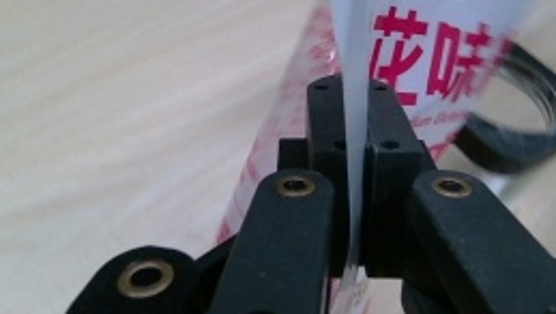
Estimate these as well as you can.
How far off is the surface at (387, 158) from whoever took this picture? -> Estimated at 7.9cm.
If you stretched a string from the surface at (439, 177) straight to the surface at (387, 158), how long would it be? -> About 0.9cm, straight-line.
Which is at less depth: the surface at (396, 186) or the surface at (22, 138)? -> The nearer one is the surface at (396, 186).
